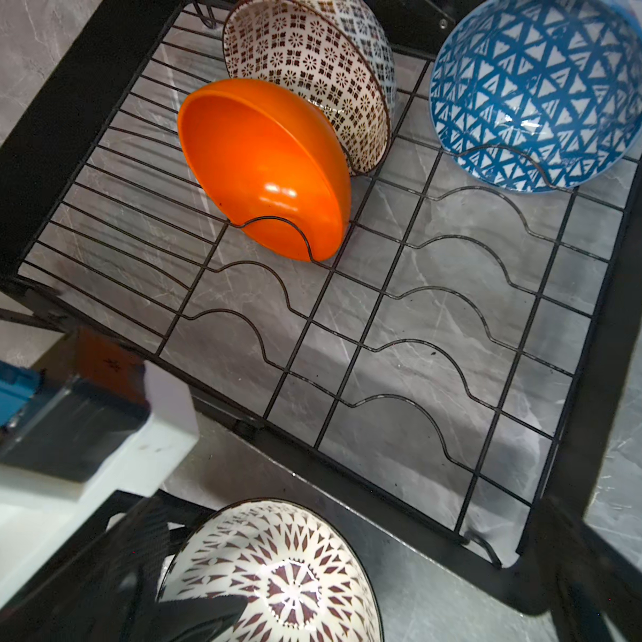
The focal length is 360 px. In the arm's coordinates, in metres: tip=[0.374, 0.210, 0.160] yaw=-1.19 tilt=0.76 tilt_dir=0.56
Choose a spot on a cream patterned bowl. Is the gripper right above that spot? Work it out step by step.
Cream patterned bowl: pixel (265, 551)
Where the gripper would land: (387, 459)
Offset right in the picture ≈ -0.074 m
Offset up in the picture ≈ -0.049 m
Picture right, in the arm's axes = (cos(yaw), sin(yaw)) = (cos(-1.19), sin(-1.19)) = (0.372, -0.928)
Picture up, in the arm's axes = (-sin(yaw), cos(yaw)) = (0.928, 0.372)
Move = offset right · picture right + offset up · picture up = -0.074 · (0.372, -0.928) + (-0.049) · (0.928, 0.372) = (-0.073, 0.050) m
Target = tip + move = (0.374, 0.210) + (-0.073, 0.050) = (0.301, 0.260) m
Distance to move = √((-0.073)² + 0.050²) = 0.088 m
Lined up (within 0.02 m)? 0.088 ≥ 0.02, so no
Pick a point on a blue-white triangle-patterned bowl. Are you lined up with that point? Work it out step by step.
Blue-white triangle-patterned bowl: pixel (543, 74)
Where the gripper would land: (387, 459)
Offset right in the picture ≈ 0.110 m
Offset up in the picture ≈ 0.222 m
Picture right, in the arm's axes = (cos(yaw), sin(yaw)) = (cos(-1.19), sin(-1.19)) = (0.372, -0.928)
Picture up, in the arm's axes = (-sin(yaw), cos(yaw)) = (0.928, 0.372)
Move = offset right · picture right + offset up · picture up = 0.110 · (0.372, -0.928) + 0.222 · (0.928, 0.372) = (0.247, -0.019) m
Target = tip + move = (0.374, 0.210) + (0.247, -0.019) = (0.621, 0.191) m
Distance to move = √(0.247² + (-0.019)²) = 0.248 m
Lined up (within 0.02 m)? 0.248 ≥ 0.02, so no
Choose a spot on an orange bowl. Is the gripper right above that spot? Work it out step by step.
Orange bowl: pixel (261, 148)
Where the gripper would land: (387, 459)
Offset right in the picture ≈ -0.070 m
Offset up in the picture ≈ 0.179 m
Picture right, in the arm's axes = (cos(yaw), sin(yaw)) = (cos(-1.19), sin(-1.19)) = (0.372, -0.928)
Picture up, in the arm's axes = (-sin(yaw), cos(yaw)) = (0.928, 0.372)
Move = offset right · picture right + offset up · picture up = -0.070 · (0.372, -0.928) + 0.179 · (0.928, 0.372) = (0.140, 0.132) m
Target = tip + move = (0.374, 0.210) + (0.140, 0.132) = (0.514, 0.342) m
Distance to move = √(0.140² + 0.132²) = 0.192 m
Lined up (within 0.02 m)? 0.192 ≥ 0.02, so no
